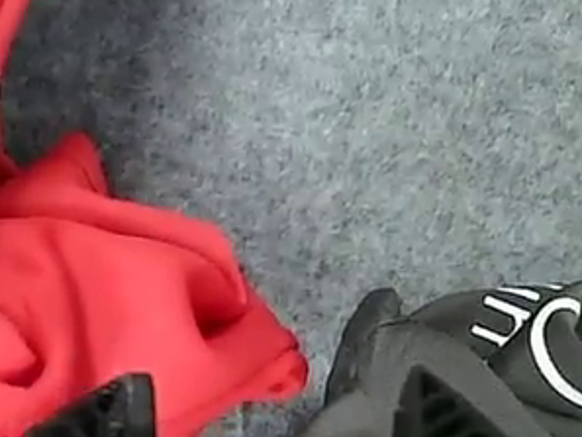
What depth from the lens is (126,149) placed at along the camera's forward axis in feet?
0.737

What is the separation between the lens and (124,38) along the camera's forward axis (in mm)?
223

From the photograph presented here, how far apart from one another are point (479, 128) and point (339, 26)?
0.045 meters

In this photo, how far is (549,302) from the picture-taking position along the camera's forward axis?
22.5cm

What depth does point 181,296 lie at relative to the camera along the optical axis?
0.169 m

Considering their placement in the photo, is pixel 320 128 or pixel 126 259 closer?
pixel 126 259

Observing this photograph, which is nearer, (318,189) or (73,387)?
(73,387)

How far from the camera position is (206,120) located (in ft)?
0.750

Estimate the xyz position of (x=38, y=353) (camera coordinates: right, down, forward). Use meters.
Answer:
(-0.043, 0.023, 0.147)

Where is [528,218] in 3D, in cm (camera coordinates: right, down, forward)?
(6.2, 0.0, 24.4)

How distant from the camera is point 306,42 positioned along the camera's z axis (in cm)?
23.1

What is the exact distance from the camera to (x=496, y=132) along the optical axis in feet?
0.788

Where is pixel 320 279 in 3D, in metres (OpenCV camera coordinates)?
(0.008, 0.016, 0.238)

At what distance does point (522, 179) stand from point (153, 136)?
3.81 inches

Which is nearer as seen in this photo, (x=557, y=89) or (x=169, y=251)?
(x=169, y=251)

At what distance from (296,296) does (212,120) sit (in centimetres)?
5.1

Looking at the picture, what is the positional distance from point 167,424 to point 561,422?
0.311ft

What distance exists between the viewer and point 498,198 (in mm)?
242

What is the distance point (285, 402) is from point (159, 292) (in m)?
0.084

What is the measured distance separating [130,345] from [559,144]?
5.32 inches

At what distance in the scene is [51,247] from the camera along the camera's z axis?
163 millimetres
